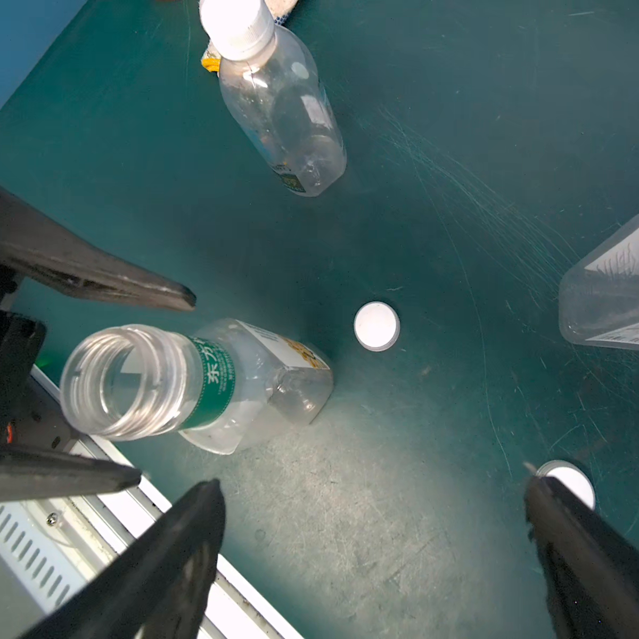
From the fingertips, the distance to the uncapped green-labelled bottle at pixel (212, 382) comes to 10 centimeters.
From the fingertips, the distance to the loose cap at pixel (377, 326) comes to 23 centimeters.
